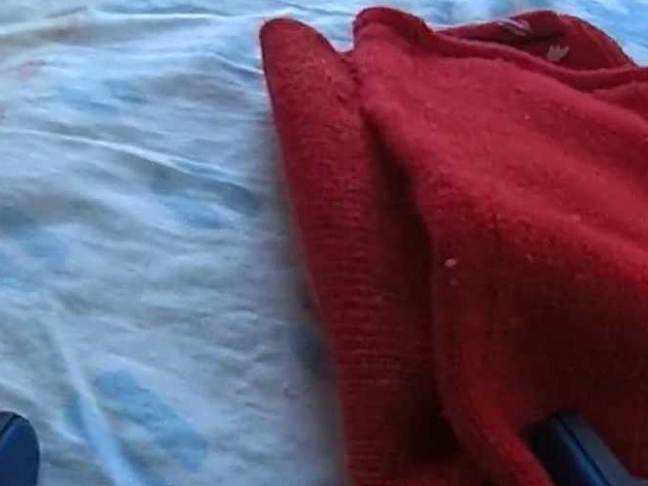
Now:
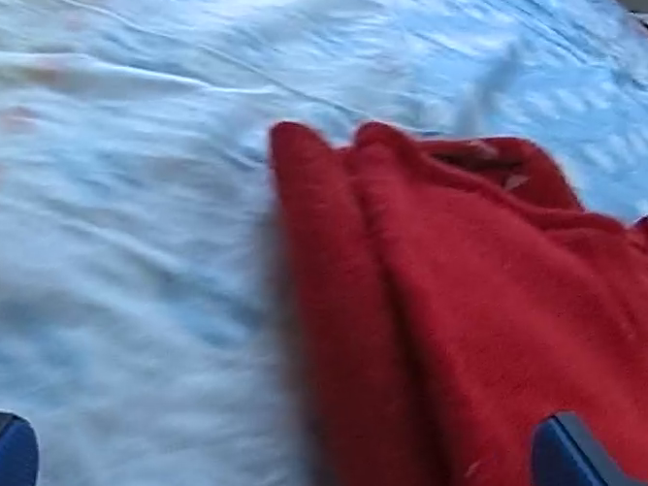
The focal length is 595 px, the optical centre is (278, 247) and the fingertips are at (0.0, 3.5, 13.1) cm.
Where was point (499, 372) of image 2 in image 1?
[524, 222]
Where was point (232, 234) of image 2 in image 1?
[235, 133]
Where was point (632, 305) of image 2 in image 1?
out of view
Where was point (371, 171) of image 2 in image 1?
[365, 47]
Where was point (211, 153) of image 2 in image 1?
[217, 67]
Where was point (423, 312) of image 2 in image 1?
[426, 172]
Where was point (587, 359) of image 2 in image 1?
[645, 209]
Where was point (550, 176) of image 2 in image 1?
[596, 42]
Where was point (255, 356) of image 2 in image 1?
[249, 236]
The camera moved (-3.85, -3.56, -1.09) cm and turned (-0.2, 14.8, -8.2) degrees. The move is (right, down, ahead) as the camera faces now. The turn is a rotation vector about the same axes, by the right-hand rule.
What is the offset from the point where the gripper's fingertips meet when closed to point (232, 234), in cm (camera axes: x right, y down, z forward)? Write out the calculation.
Match in image 1: (235, 133)
Lens distortion: small
Corrected for the turn = (235, 133) rotated by (0.2, -14.8, 8.2) degrees = (93, 108)
Shift in x = 93 − 232 = -139 px
Pixels from centre = 93 − 278 = -185 px
Depth = (focal length × move right − pixels from centre × move ahead) ÷ shift = (595 × (-3.85) − (-185) × (-1.09)) ÷ (-139) = (-2290.75 − 201.65) ÷ (-139) = -2492.4 ÷ (-139) = 17.9 cm
Right of the camera = (x − centre x) × depth ÷ focal length = (232 − 278) × 17.9 ÷ 595 = -1.4 cm
Down from the camera = (y − centre y) × depth ÷ focal length = (234 − 247) × 17.9 ÷ 595 = -0.4 cm
Offset = (right, down, depth) − fingertips = (-1.4, -0.4, 17.9) − (0.0, 3.5, 13.1) = (-1.4, -3.9, 4.8) cm
Between the fingers? no
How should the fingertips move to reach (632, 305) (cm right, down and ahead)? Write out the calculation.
Match in image 1: out of view, so can't triangulate
Estimated depth ≈ 22.3 cm
Right of the camera ≈ 15.3 cm
Down from the camera ≈ 2.5 cm
Offset = (right, down, depth) − fingertips = (15.3, 2.5, 22.3) − (0.0, 3.5, 13.1) = (15.3, -1.0, 9.2) cm
Between the fingers? no
